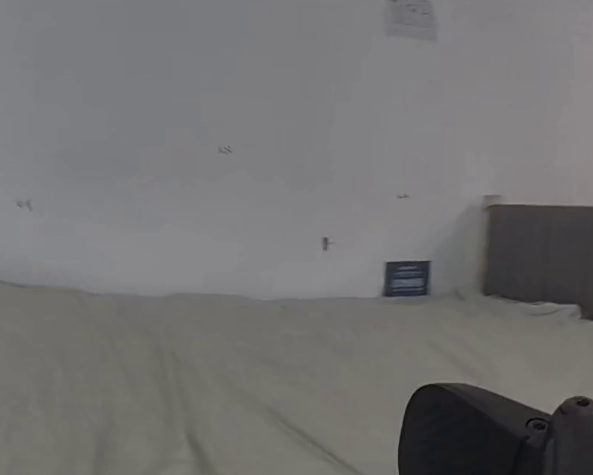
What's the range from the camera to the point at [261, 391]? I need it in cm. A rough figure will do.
66
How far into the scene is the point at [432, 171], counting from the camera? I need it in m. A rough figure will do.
1.48
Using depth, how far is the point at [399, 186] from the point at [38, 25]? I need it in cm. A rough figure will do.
134
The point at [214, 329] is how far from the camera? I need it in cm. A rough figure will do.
95
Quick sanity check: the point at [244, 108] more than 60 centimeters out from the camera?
Yes.
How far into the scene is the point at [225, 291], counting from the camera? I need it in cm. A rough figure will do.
134
